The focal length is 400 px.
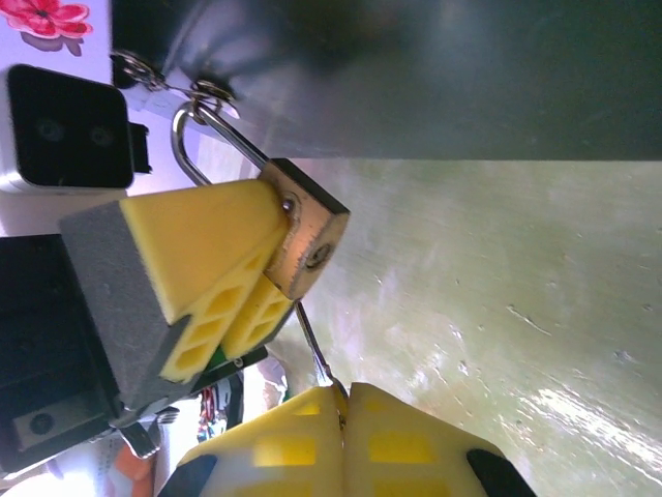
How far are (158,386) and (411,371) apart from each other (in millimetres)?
100

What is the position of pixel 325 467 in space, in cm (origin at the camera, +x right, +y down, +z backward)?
(-0.1, 3.3, -6.0)

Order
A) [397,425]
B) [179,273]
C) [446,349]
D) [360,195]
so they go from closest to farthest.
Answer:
[397,425] < [179,273] < [446,349] < [360,195]

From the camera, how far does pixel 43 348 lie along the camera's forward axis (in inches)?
4.69

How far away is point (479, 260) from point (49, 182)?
0.508ft

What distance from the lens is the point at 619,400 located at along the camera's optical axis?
3.97 inches

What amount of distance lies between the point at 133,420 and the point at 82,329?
1.32 inches

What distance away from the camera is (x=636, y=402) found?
97 millimetres

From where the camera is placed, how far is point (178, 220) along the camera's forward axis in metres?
0.099

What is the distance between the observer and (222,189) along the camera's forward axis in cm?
10.2

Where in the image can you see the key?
(312, 347)

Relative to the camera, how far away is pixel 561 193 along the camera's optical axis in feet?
0.386

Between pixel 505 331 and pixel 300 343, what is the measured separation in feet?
0.508

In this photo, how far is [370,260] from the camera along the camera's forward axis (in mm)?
200

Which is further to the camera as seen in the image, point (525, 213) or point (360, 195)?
point (360, 195)

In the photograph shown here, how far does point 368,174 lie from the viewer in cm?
20.8

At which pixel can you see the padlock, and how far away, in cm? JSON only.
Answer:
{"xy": [311, 233], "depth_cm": 10.0}

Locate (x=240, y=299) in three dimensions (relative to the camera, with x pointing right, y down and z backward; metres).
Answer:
(-0.026, 0.014, -0.113)

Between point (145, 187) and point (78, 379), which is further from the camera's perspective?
point (145, 187)
